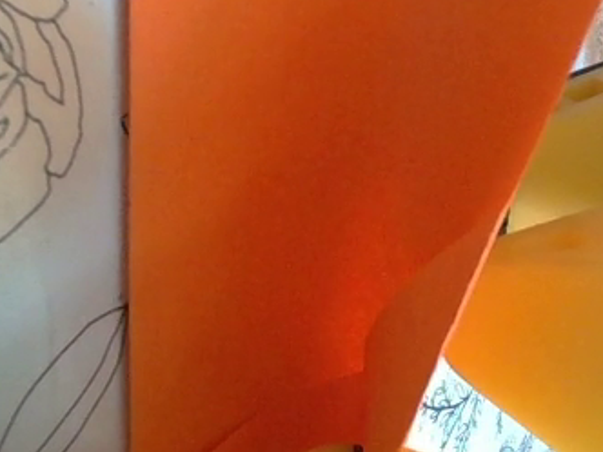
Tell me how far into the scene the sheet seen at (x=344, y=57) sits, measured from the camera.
8.0 cm
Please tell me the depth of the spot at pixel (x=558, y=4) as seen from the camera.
7.1 cm
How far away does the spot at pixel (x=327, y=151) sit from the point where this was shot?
8.3 cm
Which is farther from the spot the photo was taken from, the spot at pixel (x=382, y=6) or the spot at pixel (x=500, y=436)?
the spot at pixel (x=500, y=436)
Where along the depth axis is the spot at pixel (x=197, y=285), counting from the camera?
7.9 cm
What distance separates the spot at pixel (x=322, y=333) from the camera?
9.0 cm
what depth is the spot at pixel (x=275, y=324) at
8.6 cm
